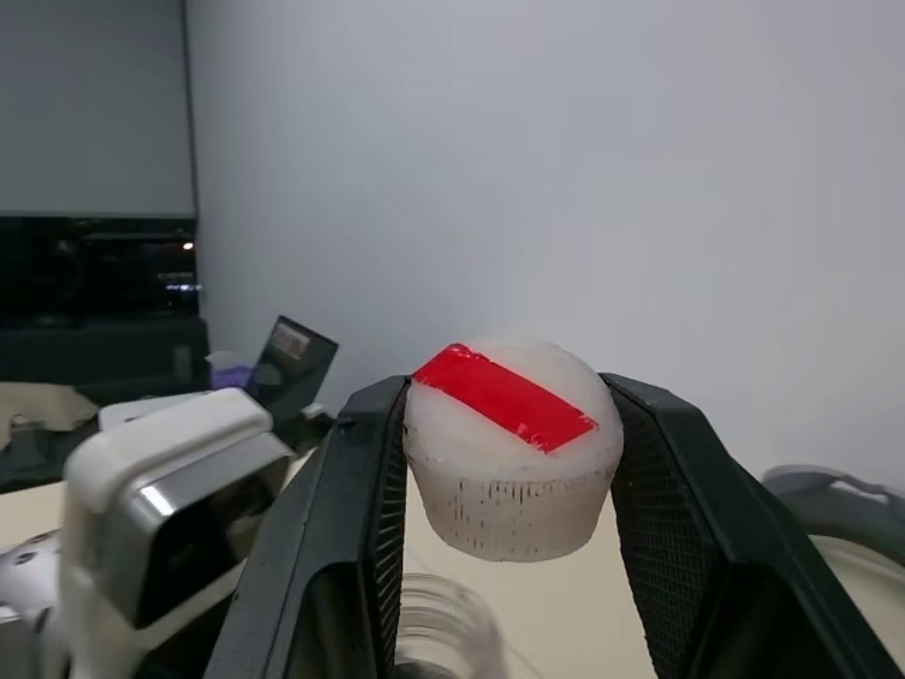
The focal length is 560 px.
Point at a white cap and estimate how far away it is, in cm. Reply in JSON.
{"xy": [512, 444], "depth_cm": 7.8}
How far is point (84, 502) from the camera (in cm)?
11.1
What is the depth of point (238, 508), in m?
0.129
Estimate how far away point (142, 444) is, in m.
0.116
